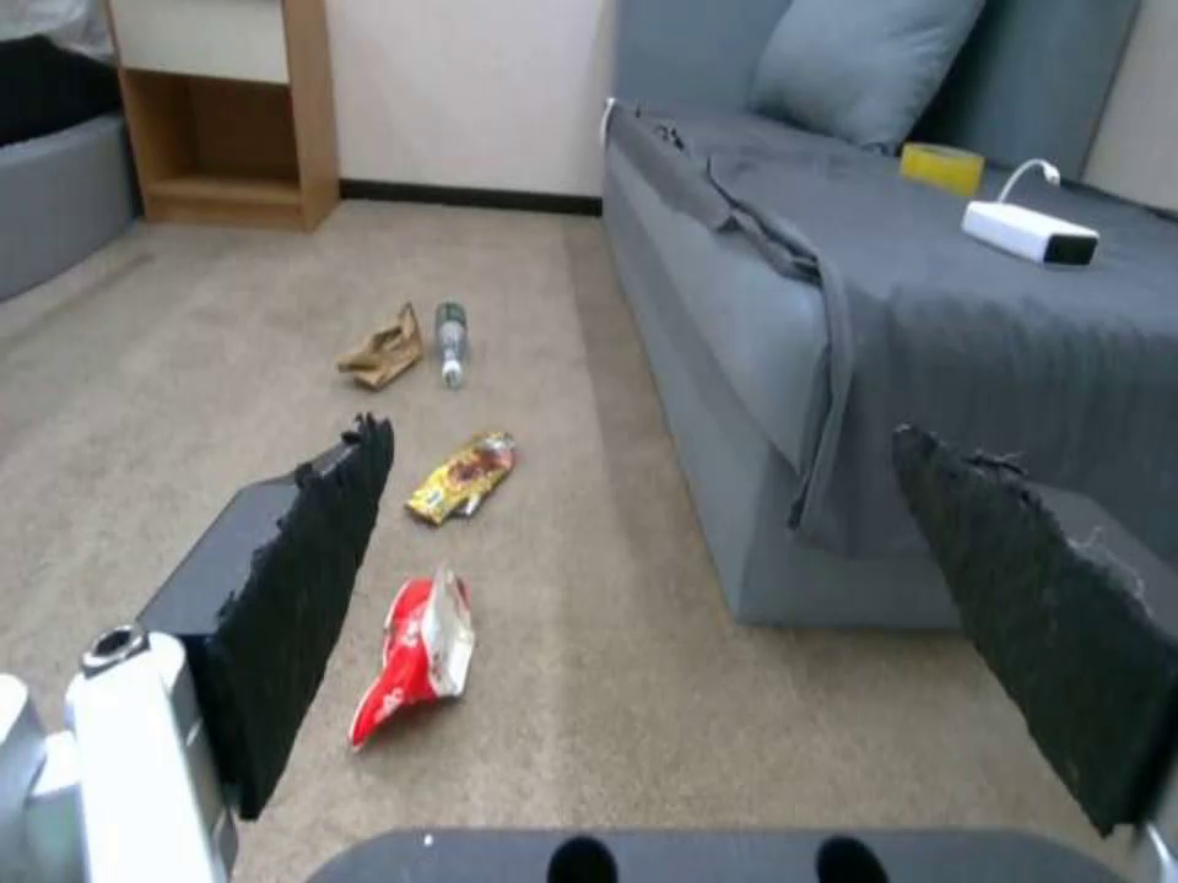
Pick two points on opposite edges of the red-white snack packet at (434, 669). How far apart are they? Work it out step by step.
Actual size ≈ 8.1 cm
Edge pixels: (382, 653), (466, 680)
Size in the image = √((466 - 382)² + (680 - 653)²) = 88 px
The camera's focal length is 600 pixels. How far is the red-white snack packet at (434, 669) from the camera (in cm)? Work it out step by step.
Depth = focal length × actual size / size in the image = 600 × 8.1 / 88 = 55.2 cm
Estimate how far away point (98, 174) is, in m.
1.346
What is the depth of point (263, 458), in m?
0.816
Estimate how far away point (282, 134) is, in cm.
174.9
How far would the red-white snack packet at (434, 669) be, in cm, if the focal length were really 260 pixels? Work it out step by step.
Depth = focal length × actual size / size in the image = 260 × 8.1 / 88 = 23.9 cm
